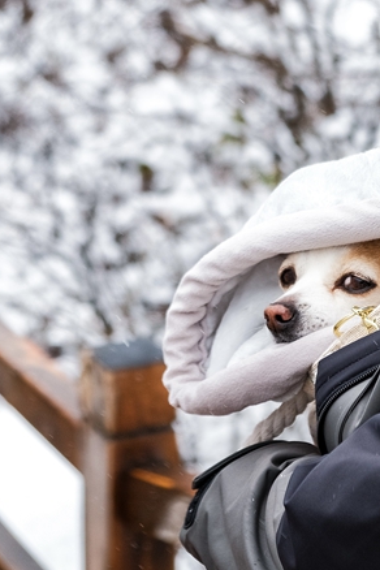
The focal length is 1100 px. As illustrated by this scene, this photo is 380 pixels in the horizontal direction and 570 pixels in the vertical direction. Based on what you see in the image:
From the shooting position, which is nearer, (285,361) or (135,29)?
(285,361)

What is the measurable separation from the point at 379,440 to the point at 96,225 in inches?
181

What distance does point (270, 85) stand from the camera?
15.7ft

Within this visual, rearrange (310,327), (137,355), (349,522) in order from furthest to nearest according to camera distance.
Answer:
(137,355), (310,327), (349,522)

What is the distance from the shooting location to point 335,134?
456cm

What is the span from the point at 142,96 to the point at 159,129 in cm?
23

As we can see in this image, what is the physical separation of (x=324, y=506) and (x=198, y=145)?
14.0 ft

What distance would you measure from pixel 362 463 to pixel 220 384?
15.5 inches

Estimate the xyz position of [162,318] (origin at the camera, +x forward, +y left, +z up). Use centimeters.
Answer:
(518, 13, -15)

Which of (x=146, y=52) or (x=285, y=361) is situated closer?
(x=285, y=361)

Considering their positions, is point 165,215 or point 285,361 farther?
point 165,215

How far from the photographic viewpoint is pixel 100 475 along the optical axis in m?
1.88

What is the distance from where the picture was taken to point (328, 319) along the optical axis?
122cm

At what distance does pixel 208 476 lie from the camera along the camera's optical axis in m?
1.16

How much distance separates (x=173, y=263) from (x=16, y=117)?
136cm

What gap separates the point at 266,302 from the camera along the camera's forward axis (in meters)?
1.31

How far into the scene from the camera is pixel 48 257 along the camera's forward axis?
5.58m

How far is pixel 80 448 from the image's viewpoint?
1.93m

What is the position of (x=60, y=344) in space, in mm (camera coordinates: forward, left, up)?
(5511, 640, -291)

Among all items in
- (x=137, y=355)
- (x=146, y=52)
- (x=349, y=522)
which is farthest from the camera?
(x=146, y=52)

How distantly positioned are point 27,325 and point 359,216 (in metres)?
4.56

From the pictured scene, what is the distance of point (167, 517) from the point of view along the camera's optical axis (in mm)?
1791

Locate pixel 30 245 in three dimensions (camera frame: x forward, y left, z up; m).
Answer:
(5.64, 0.81, 0.20)
